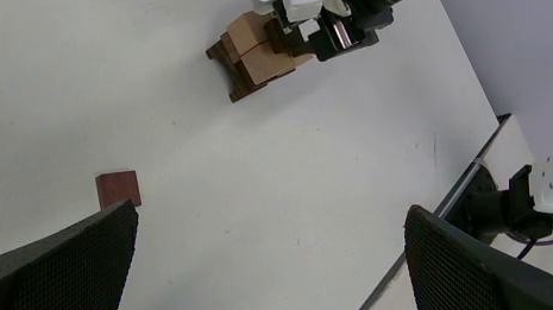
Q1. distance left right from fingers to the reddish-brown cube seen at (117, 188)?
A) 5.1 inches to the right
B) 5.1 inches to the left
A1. B) 5.1 inches to the left

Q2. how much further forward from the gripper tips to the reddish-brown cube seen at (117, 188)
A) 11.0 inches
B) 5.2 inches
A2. B) 5.2 inches

